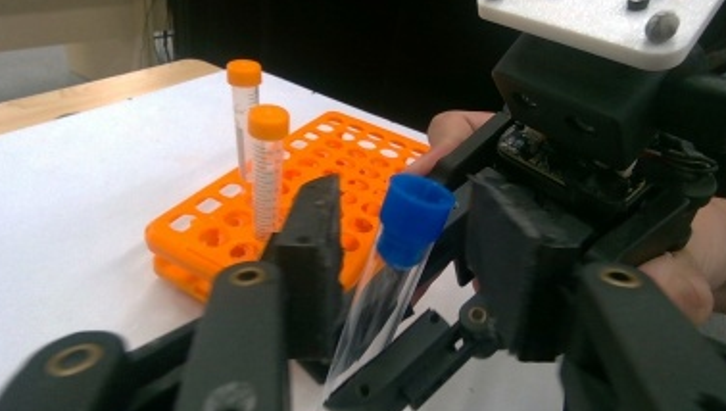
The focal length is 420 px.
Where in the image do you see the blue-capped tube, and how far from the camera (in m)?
[392,262], 0.101 m

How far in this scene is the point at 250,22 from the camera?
1.355 m

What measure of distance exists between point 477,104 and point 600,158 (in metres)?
0.948

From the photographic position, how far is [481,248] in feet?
0.326

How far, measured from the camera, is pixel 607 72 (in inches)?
4.63

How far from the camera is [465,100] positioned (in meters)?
1.039

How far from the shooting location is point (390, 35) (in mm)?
1081

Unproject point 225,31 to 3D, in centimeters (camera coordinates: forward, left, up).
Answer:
(136.4, 45.2, 57.2)

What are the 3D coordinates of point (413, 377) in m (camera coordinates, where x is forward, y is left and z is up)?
(0.116, -0.014, -0.048)

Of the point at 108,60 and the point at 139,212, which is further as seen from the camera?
the point at 108,60

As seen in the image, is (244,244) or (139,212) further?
(139,212)

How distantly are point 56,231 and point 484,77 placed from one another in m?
0.923

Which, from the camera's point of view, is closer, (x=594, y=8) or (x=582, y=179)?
(x=594, y=8)

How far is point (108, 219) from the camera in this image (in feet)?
1.017

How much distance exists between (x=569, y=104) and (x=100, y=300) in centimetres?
27.4

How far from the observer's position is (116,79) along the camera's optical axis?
54.7 centimetres

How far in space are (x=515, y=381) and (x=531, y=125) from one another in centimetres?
18.7

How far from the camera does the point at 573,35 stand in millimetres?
109
